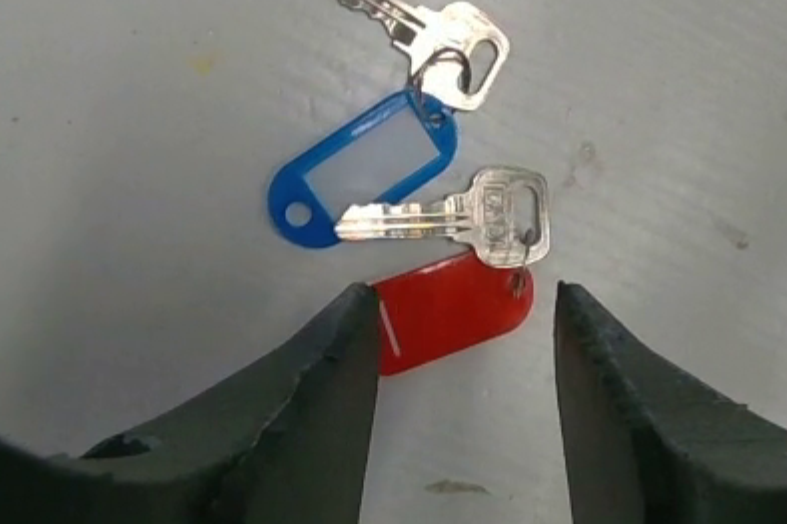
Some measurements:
**Question:** Seen from the camera, does reaching the blue tag at x=298, y=215 from its right put the hand between the red tag at x=454, y=305 and the blue tag at x=298, y=215?
**Answer:** yes

**Question:** A hand sweeping in sideways from the left side of the frame would come level with which one first, the blue tag at x=298, y=215 or the red tag at x=454, y=305?
**Answer:** the blue tag

